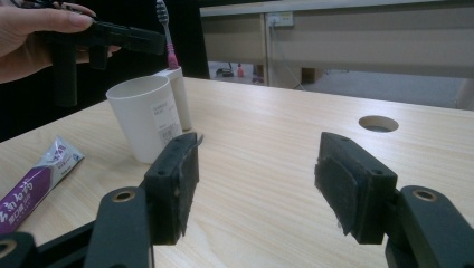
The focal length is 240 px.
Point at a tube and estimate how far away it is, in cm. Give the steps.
Position in the image: (34, 179)
Opposite edges: (23, 178), (45, 197)
Span in the image = sqrt((45 - 23)^2 + (197 - 178)^2) = 29 px
True span ≈ 3.2 cm
Depth = focal length * true span / span in the image = 240 * 3.2 / 29 = 26.5 cm
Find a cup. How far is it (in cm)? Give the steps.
Position in the image: (145, 117)
Opposite edges: (121, 129), (174, 104)
Span in the image = sqrt((174 - 121)^2 + (129 - 104)^2) = 59 px
True span ≈ 7.1 cm
Depth = focal length * true span / span in the image = 240 * 7.1 / 59 = 28.9 cm
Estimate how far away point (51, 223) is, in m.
0.249
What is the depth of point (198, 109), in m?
0.455
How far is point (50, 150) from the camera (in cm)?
31.4
